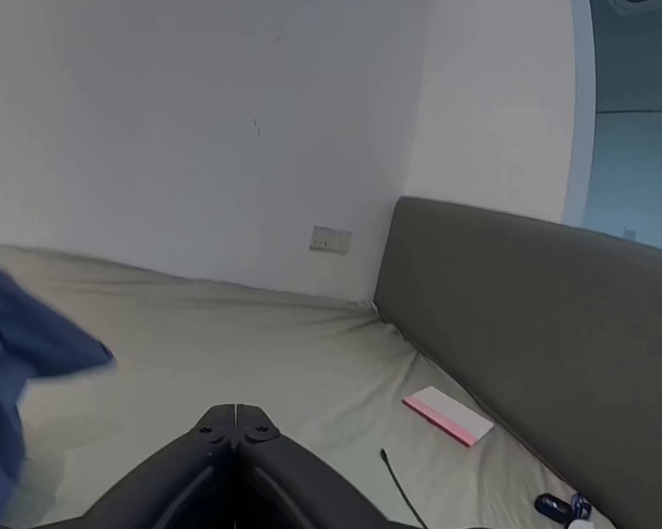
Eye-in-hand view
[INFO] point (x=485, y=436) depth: 77.0cm.
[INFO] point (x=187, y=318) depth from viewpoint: 100.7cm.
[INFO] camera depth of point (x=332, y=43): 134.0cm.
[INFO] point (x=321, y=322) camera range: 128.2cm.
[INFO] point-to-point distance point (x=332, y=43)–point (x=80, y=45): 104.0cm.
